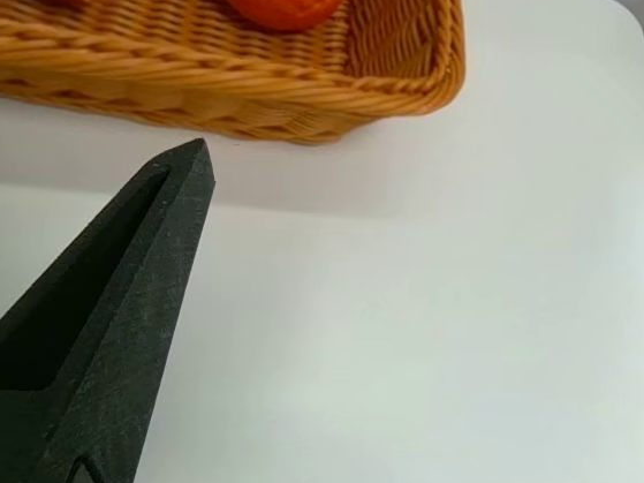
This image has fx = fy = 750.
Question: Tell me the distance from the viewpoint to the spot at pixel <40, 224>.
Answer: roughly 349 mm

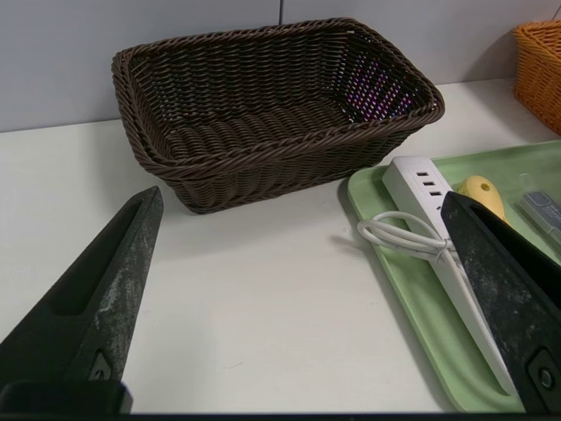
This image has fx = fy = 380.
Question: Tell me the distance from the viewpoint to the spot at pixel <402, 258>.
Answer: roughly 357 mm

